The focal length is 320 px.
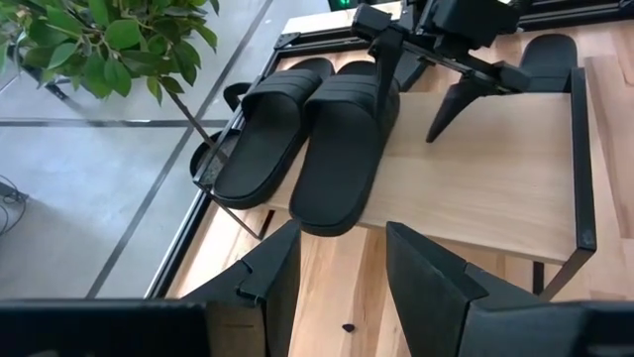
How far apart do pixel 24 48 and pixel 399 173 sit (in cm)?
41.0

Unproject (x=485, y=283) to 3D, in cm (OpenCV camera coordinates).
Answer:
(3.4, 2.1, 6.5)

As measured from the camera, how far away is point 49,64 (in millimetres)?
303

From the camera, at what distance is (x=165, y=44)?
0.348 m

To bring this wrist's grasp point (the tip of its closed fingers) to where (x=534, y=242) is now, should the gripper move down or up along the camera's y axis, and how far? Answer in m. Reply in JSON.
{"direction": "down", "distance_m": 0.034}

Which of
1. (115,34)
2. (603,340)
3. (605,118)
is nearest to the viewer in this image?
(603,340)

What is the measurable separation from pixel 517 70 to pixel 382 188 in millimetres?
172

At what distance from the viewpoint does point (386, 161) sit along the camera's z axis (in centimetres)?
37.0

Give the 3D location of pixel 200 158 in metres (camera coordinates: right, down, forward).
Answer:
(-0.219, -0.043, 0.590)

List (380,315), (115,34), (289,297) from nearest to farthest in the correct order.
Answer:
1. (289,297)
2. (115,34)
3. (380,315)

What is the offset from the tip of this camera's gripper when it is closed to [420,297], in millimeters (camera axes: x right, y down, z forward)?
(15, 9, -32)

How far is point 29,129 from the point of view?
116.93 inches

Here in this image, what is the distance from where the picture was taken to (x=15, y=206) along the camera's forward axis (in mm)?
2303

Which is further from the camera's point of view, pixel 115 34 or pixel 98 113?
pixel 98 113

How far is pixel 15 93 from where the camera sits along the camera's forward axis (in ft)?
11.239

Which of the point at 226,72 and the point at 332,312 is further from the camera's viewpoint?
the point at 226,72

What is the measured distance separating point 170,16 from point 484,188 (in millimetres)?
382

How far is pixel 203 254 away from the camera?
563mm

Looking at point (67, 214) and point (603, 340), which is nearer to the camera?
point (603, 340)

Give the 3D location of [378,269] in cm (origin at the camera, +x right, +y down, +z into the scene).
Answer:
(8.5, 12.5, 45.6)

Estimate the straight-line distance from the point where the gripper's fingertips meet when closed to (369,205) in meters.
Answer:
0.241

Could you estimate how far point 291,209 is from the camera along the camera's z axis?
34.0 centimetres

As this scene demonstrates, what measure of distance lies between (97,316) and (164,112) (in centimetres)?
273.7

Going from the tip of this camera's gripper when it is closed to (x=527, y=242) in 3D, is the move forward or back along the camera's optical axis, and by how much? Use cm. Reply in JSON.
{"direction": "forward", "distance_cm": 16.7}

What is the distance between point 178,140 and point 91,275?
960 mm

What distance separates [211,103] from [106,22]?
88.00 inches

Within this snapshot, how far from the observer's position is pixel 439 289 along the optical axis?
0.069m
